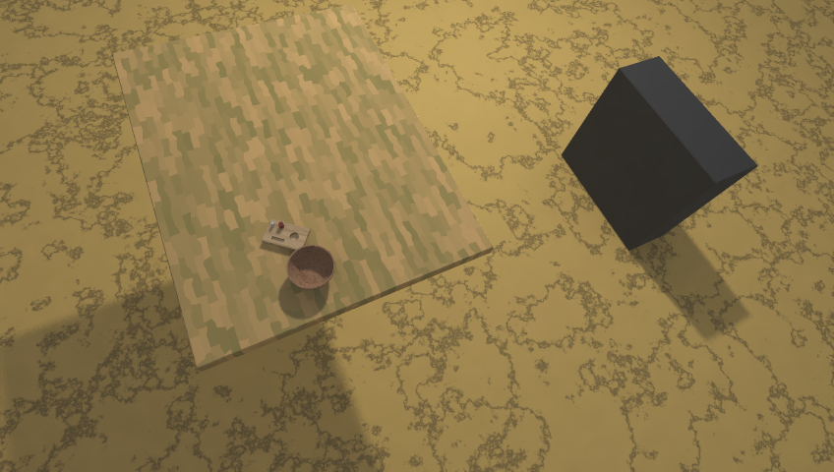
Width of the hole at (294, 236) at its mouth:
0.018 metres
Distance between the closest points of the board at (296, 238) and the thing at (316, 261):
0.013 metres
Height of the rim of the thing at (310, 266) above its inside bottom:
0.032 metres
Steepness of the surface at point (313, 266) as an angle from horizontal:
1°
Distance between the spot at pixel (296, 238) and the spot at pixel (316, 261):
0.065 metres
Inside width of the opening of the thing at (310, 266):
0.084 metres
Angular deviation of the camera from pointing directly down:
27°
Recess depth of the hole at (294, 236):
0.008 metres
